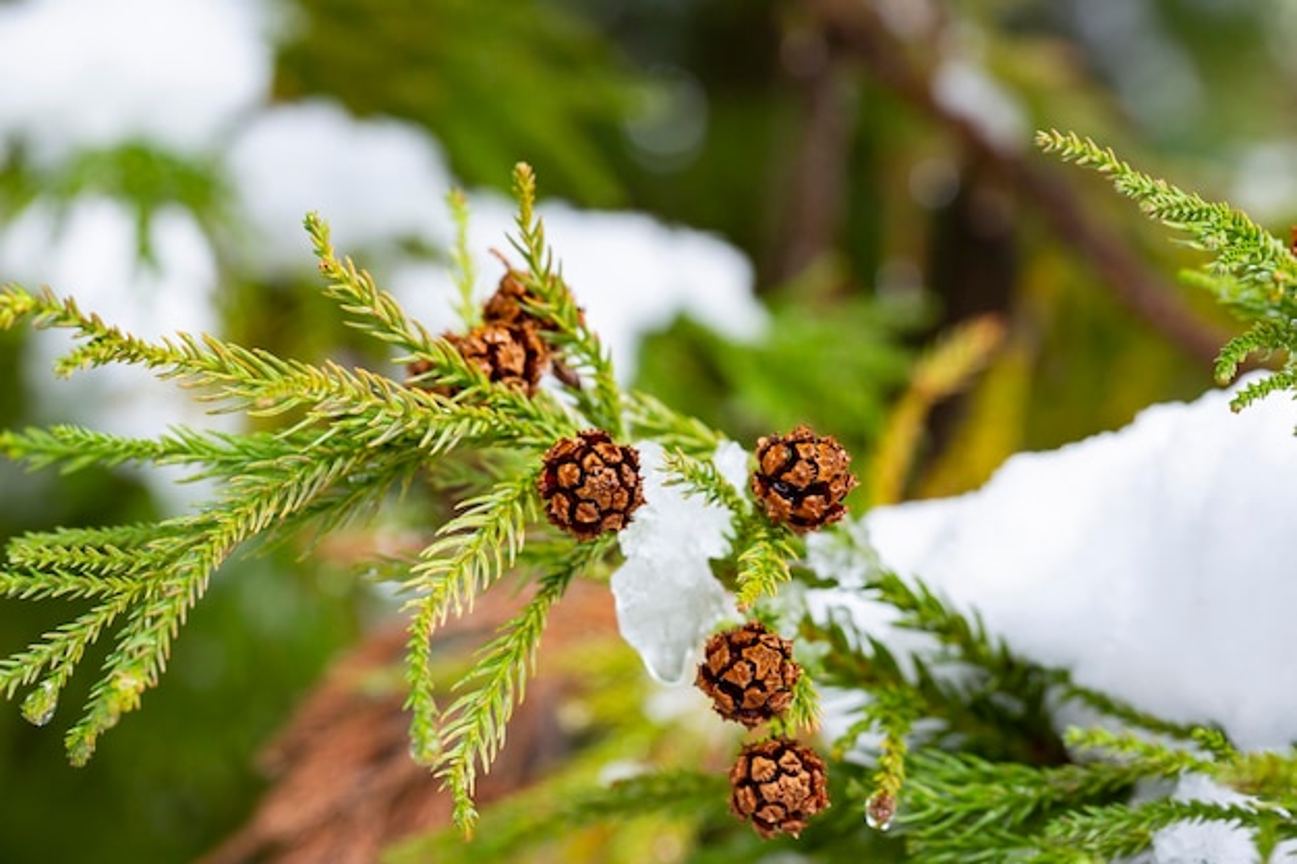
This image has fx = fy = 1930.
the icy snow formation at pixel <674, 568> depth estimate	0.35m
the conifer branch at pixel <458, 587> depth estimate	0.33m
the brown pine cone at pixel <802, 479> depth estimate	0.33m
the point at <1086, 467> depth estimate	0.38m
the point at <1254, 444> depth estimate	0.36m
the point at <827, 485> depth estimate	0.33m
